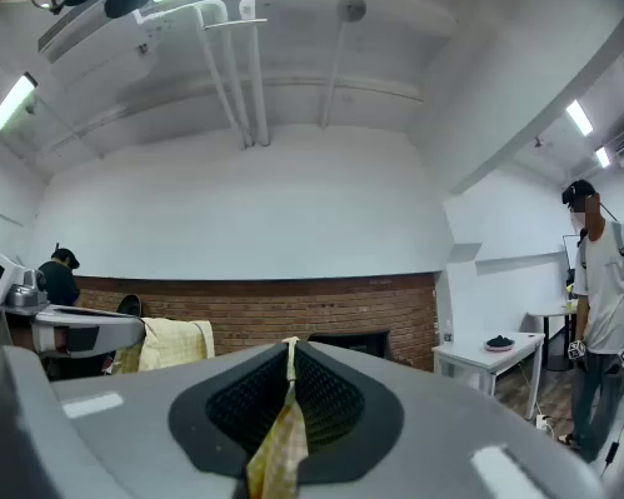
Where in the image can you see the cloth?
(279,460)

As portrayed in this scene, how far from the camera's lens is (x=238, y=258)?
1451 mm

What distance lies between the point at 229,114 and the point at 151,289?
1742mm

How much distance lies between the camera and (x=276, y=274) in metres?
1.455

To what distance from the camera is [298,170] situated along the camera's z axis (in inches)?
67.24

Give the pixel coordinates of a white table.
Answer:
(503, 359)

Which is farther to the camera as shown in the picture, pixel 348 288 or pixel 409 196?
pixel 409 196

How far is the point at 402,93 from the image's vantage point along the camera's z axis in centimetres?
152.8

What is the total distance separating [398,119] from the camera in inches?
72.61

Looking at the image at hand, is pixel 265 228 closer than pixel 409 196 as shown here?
Yes

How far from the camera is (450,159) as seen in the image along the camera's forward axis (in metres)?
1.481

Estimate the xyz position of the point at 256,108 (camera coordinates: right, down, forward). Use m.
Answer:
(-0.445, -1.203, 1.340)

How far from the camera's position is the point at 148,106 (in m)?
1.240

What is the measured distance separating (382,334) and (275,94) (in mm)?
2071

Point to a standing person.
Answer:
[604, 298]

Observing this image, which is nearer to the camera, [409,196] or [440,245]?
[440,245]

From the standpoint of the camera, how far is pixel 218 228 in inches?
58.66

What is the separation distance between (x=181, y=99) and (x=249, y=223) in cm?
146.2

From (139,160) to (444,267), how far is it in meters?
3.452

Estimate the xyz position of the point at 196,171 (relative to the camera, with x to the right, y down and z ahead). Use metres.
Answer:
(-1.127, -0.777, 1.598)
